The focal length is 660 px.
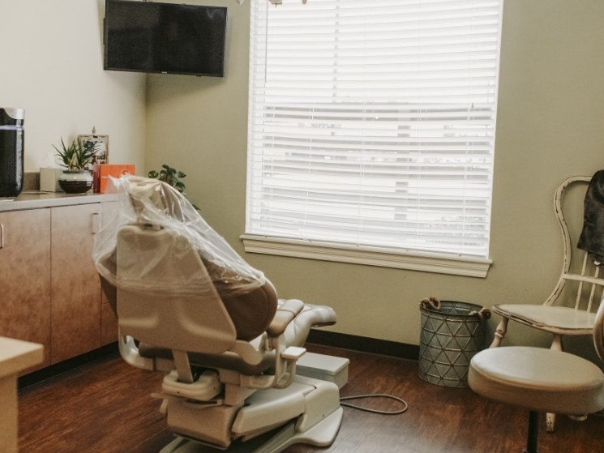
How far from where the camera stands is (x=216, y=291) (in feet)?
7.54

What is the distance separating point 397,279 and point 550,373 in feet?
6.22

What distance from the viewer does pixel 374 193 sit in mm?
4164

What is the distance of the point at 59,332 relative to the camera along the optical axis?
11.2 feet

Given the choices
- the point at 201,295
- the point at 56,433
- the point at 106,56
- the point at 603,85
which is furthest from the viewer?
the point at 106,56

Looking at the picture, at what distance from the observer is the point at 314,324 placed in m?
2.95

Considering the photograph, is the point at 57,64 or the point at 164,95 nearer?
the point at 57,64

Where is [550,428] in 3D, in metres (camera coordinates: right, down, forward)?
(1.15, 0.93, 3.18)

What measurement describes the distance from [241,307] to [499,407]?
1780mm

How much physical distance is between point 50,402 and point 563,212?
2864 mm

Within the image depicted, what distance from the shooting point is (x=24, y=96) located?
3693mm

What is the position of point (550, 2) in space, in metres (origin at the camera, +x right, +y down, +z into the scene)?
(1.35, -1.23, 3.64)

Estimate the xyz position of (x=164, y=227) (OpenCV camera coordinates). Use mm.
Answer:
(-472, 2, 2232)

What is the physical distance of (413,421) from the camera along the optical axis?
10.6 feet

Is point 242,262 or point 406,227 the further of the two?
point 406,227

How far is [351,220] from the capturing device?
4249 mm

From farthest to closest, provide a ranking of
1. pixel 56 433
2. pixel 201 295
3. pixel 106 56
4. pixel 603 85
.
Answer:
pixel 106 56 → pixel 603 85 → pixel 56 433 → pixel 201 295

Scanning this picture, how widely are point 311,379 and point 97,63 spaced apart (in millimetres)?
2511

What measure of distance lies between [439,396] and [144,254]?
199cm

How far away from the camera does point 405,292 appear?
4.12 meters

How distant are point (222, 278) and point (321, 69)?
2.31 m

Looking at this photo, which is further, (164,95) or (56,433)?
(164,95)

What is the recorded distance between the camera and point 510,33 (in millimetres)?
3733
